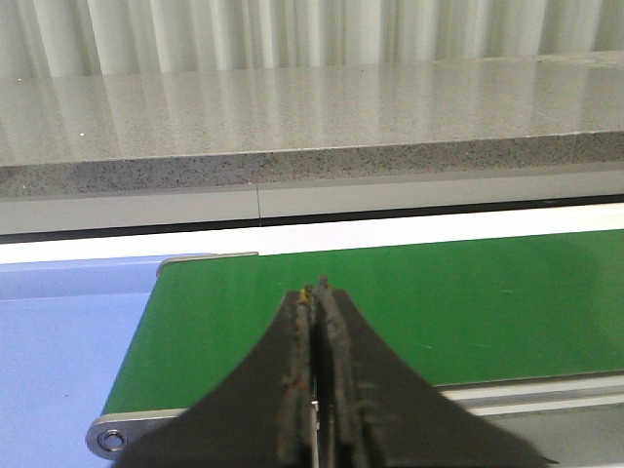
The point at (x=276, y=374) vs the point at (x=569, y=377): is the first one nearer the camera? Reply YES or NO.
YES.

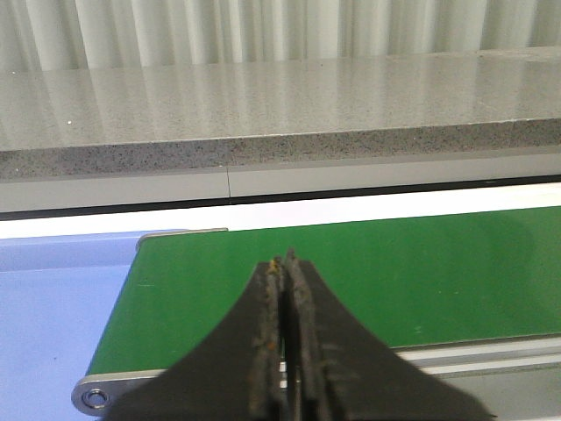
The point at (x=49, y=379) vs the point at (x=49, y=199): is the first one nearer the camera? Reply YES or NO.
YES.

